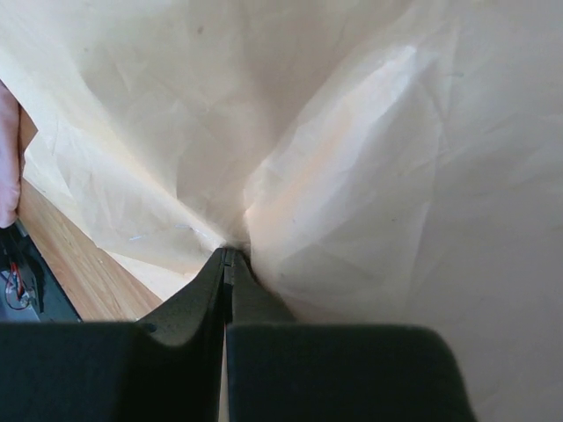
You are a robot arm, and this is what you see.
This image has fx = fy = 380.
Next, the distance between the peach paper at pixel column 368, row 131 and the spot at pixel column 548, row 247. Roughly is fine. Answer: approx 5 cm
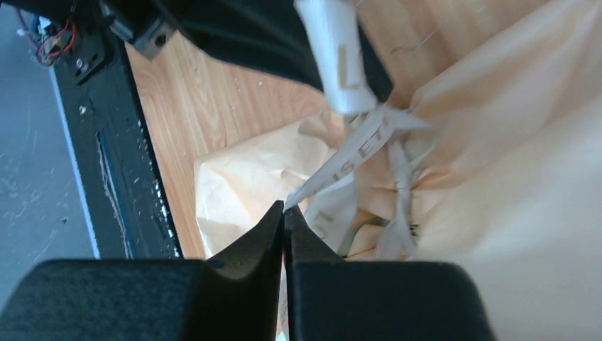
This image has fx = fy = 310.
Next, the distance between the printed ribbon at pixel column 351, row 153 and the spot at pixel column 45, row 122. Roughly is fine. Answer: approx 45 cm
